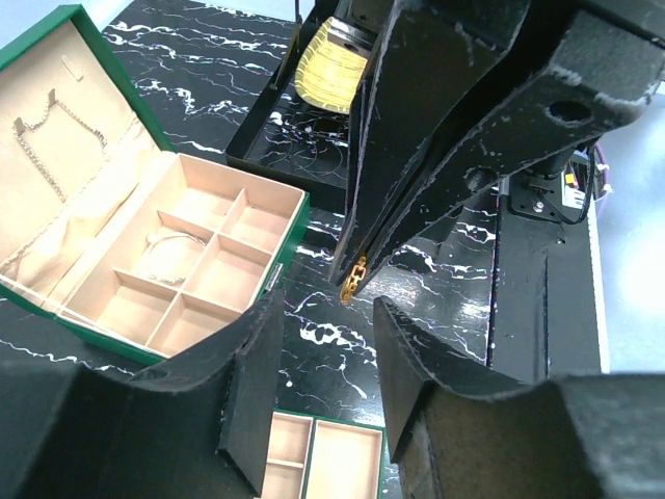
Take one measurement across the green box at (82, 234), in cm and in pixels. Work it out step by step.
Actual size: about 23.3 cm
Opposite edges: (23, 307), (165, 135)
Apparent size = sqrt((165 - 23)^2 + (307 - 135)^2) = 223 px
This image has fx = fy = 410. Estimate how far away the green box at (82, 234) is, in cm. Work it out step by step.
Depth = focal length * actual size / apparent size = 410 * 23.3 / 223 = 42.8 cm
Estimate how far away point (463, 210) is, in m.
0.543
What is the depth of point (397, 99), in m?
0.094
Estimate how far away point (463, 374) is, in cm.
7.9
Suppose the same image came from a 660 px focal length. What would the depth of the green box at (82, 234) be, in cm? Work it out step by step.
Depth = focal length * actual size / apparent size = 660 * 23.3 / 223 = 69.0 cm
